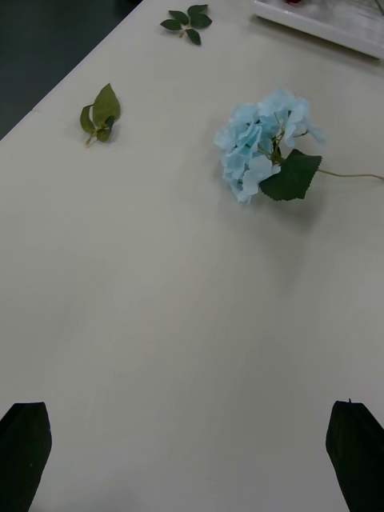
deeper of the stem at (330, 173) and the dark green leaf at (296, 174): the stem
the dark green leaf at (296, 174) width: 4.6 cm
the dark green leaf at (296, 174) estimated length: 7.7 cm
